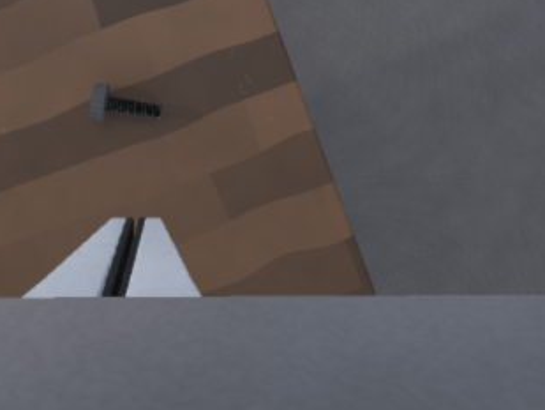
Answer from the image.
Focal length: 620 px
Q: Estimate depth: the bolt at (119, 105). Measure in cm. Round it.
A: 39 cm.
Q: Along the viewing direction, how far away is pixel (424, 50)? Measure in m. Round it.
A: 1.15 m.
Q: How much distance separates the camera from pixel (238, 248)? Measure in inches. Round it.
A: 17 in.
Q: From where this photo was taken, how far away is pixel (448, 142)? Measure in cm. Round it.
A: 121 cm.
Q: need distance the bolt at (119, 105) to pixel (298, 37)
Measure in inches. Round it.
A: 31 in.
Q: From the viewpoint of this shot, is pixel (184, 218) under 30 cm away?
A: No.
